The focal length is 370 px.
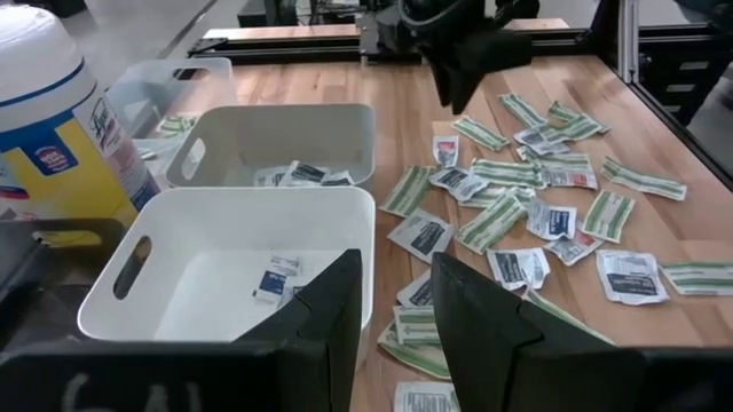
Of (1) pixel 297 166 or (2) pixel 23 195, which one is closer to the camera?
(2) pixel 23 195

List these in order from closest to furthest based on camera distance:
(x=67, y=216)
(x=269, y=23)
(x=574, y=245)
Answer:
(x=67, y=216) < (x=574, y=245) < (x=269, y=23)

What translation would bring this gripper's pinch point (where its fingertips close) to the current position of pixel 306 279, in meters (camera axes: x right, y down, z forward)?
(-0.067, 0.045, 0.227)

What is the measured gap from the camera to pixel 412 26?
0.349m

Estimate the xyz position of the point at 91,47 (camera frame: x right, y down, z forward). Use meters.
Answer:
(-2.262, -1.320, 2.989)

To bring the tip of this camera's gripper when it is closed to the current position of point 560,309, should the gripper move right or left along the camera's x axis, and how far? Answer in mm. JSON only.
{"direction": "right", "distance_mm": 151}

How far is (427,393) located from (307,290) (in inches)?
9.03

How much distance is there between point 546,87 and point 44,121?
62.0 cm

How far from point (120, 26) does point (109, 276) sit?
3.998 m

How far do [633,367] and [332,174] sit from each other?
0.416 metres

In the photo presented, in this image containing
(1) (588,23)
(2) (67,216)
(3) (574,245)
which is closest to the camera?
(2) (67,216)

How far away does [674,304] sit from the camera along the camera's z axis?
31.4 cm

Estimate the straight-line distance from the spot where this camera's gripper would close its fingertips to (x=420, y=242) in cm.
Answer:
26.7

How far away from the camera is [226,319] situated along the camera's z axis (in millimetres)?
317

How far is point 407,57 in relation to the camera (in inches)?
26.10

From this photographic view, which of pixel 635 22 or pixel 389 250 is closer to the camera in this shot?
pixel 389 250

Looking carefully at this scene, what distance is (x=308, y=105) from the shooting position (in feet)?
1.371

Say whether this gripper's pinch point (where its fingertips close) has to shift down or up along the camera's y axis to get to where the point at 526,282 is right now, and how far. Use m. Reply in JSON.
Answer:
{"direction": "down", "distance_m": 0.046}

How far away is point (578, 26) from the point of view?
27.57 inches

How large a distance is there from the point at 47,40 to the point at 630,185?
1.811ft

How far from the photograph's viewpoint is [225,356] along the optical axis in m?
0.034

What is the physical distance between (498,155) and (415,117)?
0.136 m

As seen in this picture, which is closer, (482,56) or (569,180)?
(482,56)

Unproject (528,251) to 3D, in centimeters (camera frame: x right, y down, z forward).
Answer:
(15.5, 4.0, 35.8)

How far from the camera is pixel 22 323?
1.054 ft

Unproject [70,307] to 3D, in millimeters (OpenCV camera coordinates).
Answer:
(-269, 88, 331)

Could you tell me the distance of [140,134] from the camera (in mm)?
507
